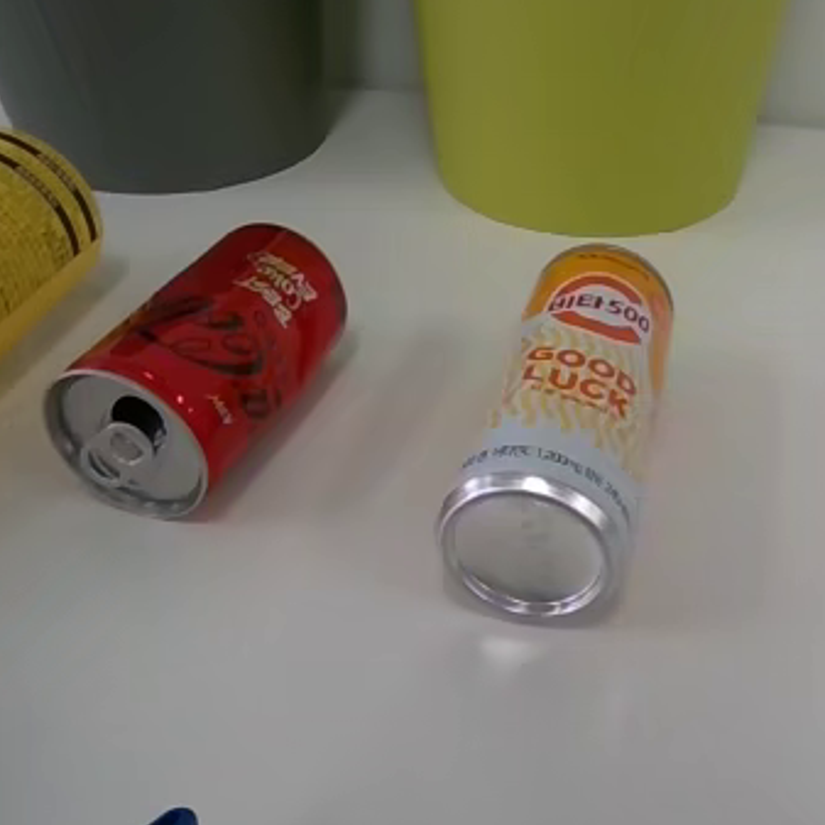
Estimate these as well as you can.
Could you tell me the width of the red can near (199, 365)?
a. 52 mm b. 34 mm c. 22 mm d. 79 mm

a

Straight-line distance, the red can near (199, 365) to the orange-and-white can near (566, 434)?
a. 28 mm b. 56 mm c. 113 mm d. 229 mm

c

